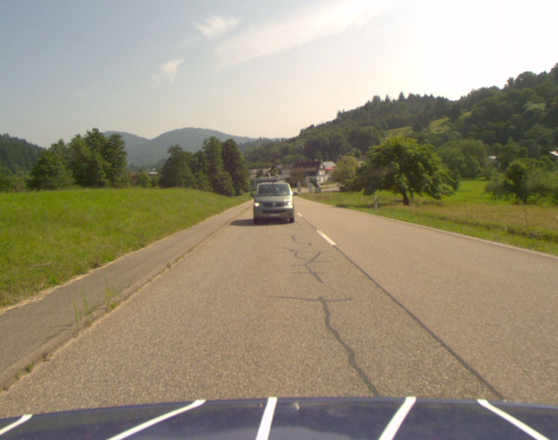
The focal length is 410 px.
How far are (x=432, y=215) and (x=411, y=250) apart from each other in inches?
453

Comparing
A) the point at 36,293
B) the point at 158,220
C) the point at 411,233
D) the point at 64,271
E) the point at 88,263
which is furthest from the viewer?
the point at 158,220

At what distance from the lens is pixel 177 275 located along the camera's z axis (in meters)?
8.36

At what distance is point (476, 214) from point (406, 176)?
1441cm

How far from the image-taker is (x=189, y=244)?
1246cm

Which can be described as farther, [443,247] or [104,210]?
[104,210]

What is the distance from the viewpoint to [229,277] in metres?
7.95

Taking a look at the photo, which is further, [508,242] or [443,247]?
[508,242]

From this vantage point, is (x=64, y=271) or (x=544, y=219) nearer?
(x=64, y=271)

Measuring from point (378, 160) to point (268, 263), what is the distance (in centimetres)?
2633

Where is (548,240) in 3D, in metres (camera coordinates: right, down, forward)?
(7.81, 0.56, 12.02)

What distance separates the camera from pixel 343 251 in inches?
420

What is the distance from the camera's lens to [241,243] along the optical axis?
12.8 meters

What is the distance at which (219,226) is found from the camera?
18.1 m

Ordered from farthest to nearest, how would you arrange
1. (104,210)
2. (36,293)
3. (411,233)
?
(104,210) → (411,233) → (36,293)

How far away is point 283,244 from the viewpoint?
12.4 metres

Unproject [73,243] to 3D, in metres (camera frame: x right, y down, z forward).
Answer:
(-5.01, 0.56, 9.97)

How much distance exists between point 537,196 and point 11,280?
2582 inches

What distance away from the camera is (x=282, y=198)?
19909 mm

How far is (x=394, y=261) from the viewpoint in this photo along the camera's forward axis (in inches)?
358

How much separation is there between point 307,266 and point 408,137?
28553 mm

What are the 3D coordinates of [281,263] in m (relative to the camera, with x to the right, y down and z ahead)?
(0.04, 0.94, 9.28)

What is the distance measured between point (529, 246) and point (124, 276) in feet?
31.9
